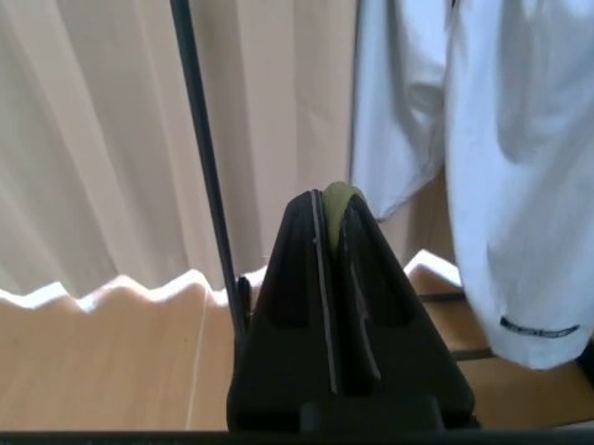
How do the spot at x=171, y=55 and the spot at x=79, y=312 compare, which is closer to the camera? -> Should be the spot at x=171, y=55.
Estimate, in the real 3D scene, the distance from the spot at x=222, y=255 to the spot at x=360, y=94. -> I get 14.6 inches.
distance camera the spot at x=588, y=391 -> Somewhere near 31.1 inches.
i need the depth for the spot at x=238, y=309 -> 31.8 inches.
Estimate the true distance between the spot at x=171, y=55 and the spot at x=588, y=391. -> Close to 39.2 inches.
Length of the straight line joining the spot at x=238, y=309 and the spot at x=25, y=177? -> Looks like 19.4 inches.
For this image, determine the depth of the spot at x=360, y=94. -> Depth: 27.5 inches.
Give me the range from the camera to the spot at x=222, y=255. -> I'd say 28.2 inches.
